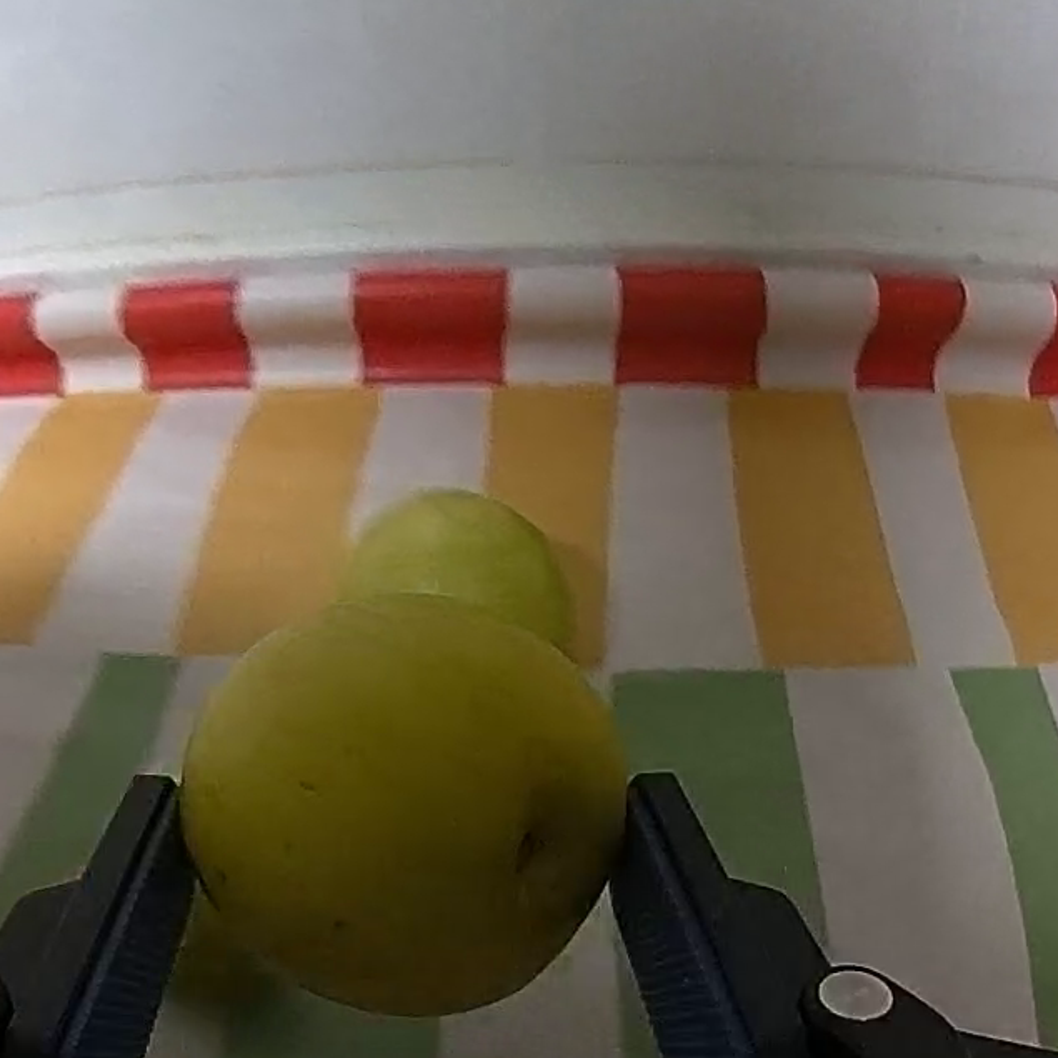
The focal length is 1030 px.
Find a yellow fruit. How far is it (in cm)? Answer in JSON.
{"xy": [447, 542], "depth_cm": 19.7}
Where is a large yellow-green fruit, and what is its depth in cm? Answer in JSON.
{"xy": [400, 783], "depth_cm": 9.7}
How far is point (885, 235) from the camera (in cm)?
27.3
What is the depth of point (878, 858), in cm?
17.5
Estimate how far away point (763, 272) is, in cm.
26.9
